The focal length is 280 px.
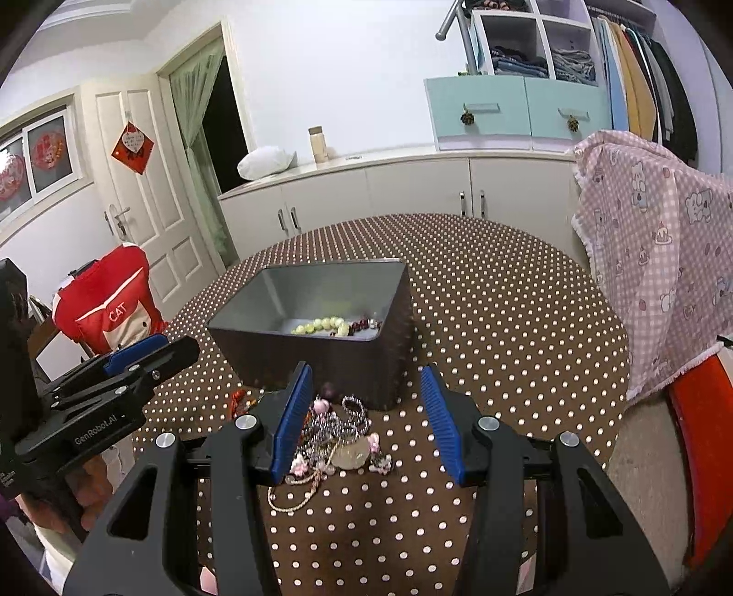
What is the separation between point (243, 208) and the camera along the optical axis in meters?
1.175

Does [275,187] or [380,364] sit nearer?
[380,364]

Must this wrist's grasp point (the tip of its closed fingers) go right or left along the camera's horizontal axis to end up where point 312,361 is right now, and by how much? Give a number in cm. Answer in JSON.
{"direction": "left", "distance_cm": 3.5}

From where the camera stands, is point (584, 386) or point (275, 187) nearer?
point (584, 386)

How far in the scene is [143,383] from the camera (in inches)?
4.15

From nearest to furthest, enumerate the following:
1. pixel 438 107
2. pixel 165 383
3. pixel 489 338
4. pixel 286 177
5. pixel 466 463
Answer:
pixel 466 463
pixel 489 338
pixel 165 383
pixel 438 107
pixel 286 177

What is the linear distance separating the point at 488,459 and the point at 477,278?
256mm

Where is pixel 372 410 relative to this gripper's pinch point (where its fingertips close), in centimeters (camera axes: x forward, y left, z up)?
(5.7, -0.4, -4.0)

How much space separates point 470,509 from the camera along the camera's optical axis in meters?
0.114

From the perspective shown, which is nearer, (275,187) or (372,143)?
(275,187)

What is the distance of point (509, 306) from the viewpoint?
0.796 ft

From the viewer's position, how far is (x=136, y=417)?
0.088 metres

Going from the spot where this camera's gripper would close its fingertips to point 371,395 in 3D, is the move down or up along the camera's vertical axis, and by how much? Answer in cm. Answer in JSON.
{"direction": "down", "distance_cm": 2.5}

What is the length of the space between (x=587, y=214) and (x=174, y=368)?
3.630ft

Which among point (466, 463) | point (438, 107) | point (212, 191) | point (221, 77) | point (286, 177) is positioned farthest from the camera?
point (212, 191)

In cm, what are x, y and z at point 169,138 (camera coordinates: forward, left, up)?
(152.6, 151.7, 124.0)

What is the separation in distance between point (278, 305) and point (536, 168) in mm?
925

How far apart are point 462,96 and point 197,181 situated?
6.857 feet

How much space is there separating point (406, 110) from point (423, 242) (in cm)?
111.6

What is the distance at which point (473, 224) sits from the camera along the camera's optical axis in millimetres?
418

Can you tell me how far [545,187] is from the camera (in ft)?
2.539

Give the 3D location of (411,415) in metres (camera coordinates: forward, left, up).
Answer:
(0.177, -0.030, -0.077)

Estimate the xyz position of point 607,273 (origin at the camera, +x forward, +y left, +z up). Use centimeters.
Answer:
(68.0, -79.9, 8.6)

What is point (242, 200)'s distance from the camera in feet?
3.776

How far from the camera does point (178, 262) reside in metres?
1.751

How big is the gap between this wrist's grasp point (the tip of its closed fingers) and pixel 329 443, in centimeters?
6.4

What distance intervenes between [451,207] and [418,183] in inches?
5.67
